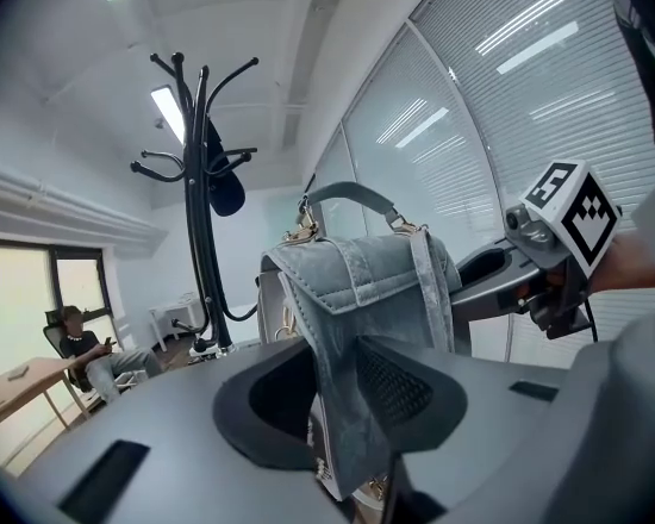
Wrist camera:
Estimate the distance from the camera to the bag at pixel (359, 300).
a: 0.06 m
b: 0.11 m
c: 0.03 m
b
Estimate the distance that separates the bag at pixel (359, 300) and the surface at (357, 226).
a: 3.18 m
b: 1.82 m
b
Determine the distance from the surface at (363, 211) to the rack at pixel (204, 217).
a: 2.33 m
b: 1.53 m
b
Tell me the distance from the viewpoint to the surface at (357, 226).
a: 3.24 m
b: 1.86 m
c: 5.64 m
b
Which has the larger depth value, the rack at pixel (204, 217) or the surface at (281, 108)?
a: the rack at pixel (204, 217)
b: the surface at (281, 108)
b
Please report the distance between the lens and the surface at (280, 110).
a: 1.14 m
b: 0.27 m
c: 2.34 m
d: 0.56 m
c
Find the depth of the surface at (363, 211).
a: 2.53 m
b: 3.84 m
c: 1.67 m
d: 1.10 m
c
Is the surface at (361, 216) out past 0.9 m from the camera?
a: No
b: Yes
b
